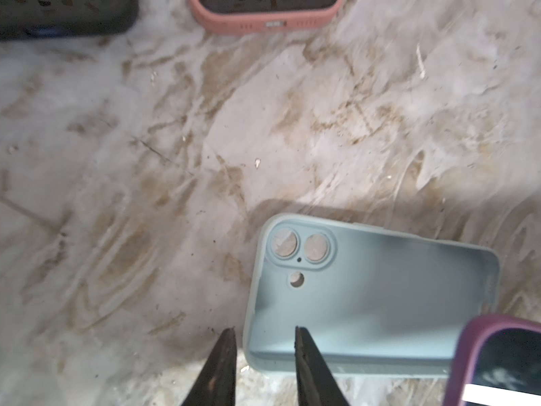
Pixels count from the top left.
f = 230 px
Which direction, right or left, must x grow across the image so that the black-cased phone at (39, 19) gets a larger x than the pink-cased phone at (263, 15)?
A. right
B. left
B

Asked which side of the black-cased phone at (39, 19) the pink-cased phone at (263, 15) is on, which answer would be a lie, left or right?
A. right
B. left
B

